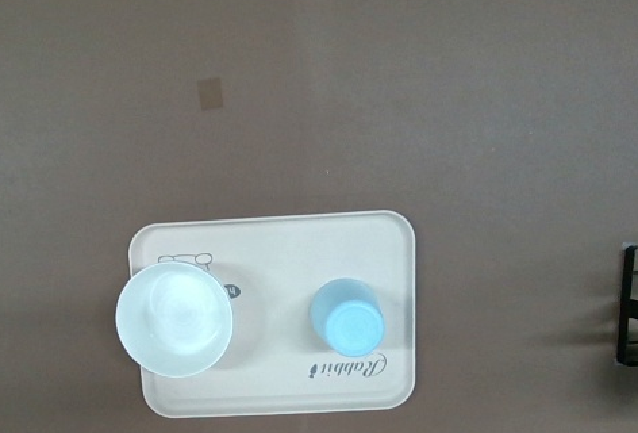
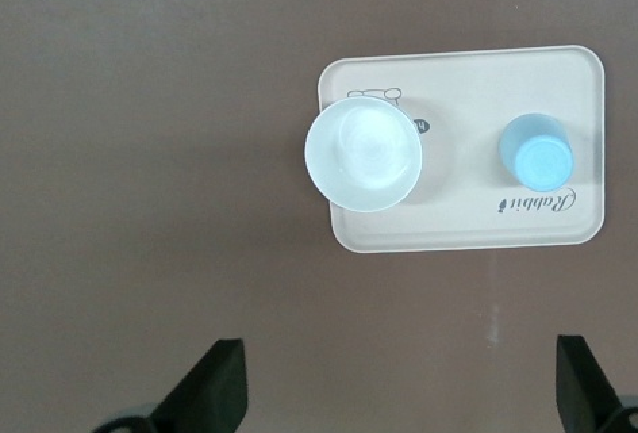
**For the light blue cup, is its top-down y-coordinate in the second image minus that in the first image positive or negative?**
negative

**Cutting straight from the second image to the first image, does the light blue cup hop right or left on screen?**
left

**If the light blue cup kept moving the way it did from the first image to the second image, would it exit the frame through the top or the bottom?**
the top

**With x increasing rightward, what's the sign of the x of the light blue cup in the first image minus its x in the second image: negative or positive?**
negative

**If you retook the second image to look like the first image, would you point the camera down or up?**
up

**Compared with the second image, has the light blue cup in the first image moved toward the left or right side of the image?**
left

